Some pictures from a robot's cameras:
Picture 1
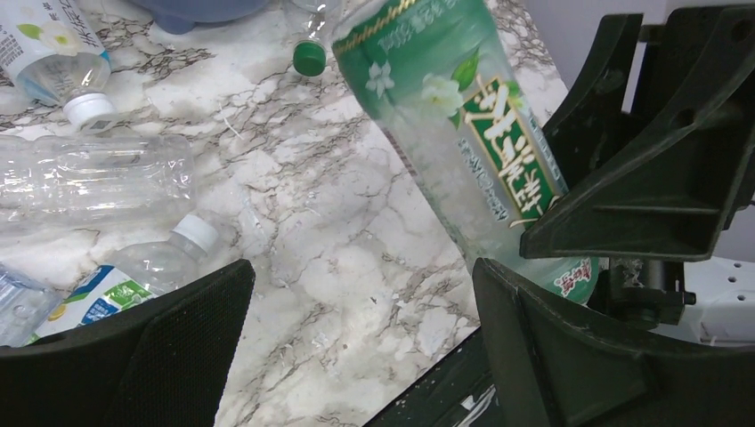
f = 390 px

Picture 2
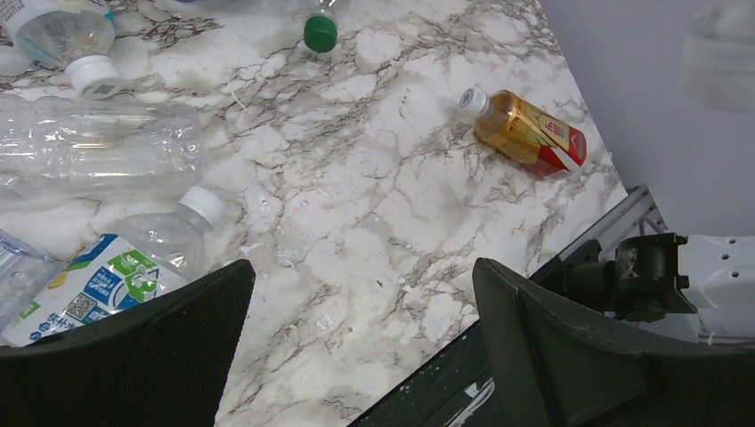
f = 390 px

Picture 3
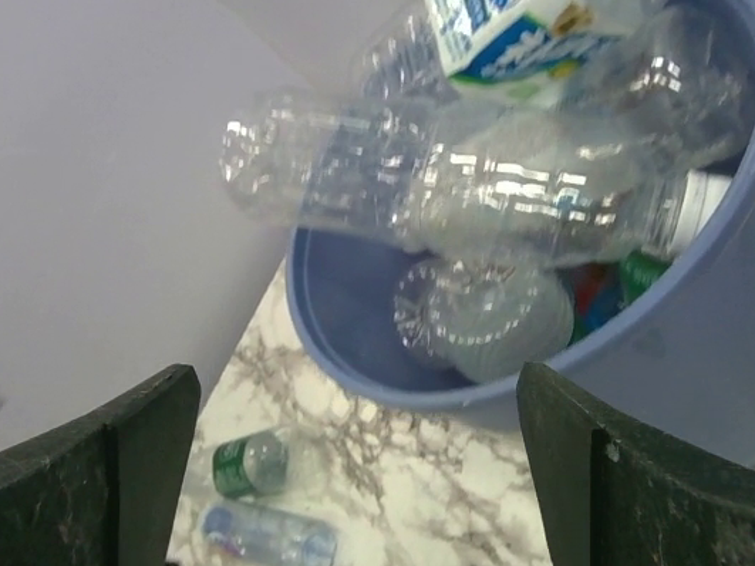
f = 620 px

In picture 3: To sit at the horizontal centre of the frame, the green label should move right.
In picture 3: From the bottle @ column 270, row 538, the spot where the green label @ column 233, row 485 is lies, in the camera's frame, 4.4 cm left, 4.4 cm up and 2.9 cm forward.
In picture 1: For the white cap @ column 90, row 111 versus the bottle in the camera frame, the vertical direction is up.
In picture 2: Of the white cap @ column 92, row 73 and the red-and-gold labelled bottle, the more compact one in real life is the white cap.
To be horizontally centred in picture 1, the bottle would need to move right.
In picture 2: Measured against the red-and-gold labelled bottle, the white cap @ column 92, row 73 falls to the left in the image.
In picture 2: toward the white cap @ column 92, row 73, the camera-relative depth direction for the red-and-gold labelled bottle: closer
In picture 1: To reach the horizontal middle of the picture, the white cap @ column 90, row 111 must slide right.
